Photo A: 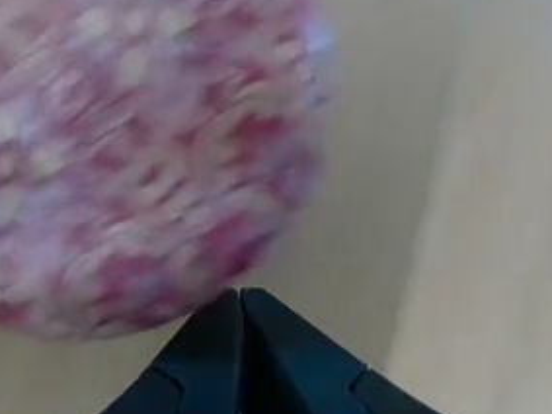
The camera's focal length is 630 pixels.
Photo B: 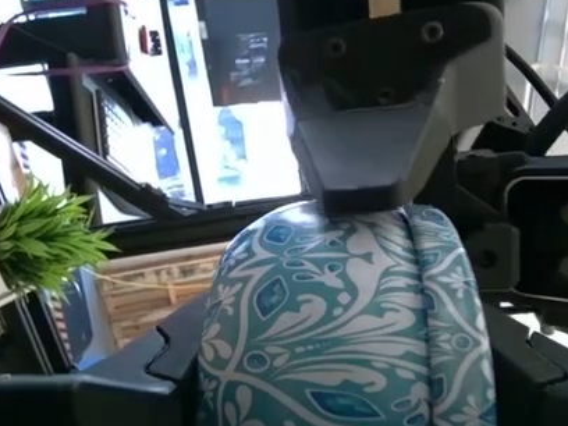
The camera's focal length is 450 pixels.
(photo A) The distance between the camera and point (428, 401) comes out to 28.1 centimetres.
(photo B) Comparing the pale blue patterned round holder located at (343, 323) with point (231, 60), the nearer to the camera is the pale blue patterned round holder located at (343, 323).
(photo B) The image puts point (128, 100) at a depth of 101.3 centimetres.
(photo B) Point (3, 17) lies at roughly 75.3 centimetres from the camera.
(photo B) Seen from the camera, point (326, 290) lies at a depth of 6.4 centimetres.
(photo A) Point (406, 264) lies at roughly 27.5 centimetres from the camera.
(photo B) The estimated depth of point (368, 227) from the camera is 7.2 centimetres.
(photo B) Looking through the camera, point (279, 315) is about 6.4 centimetres away.
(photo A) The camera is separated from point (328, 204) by 26.8 centimetres.
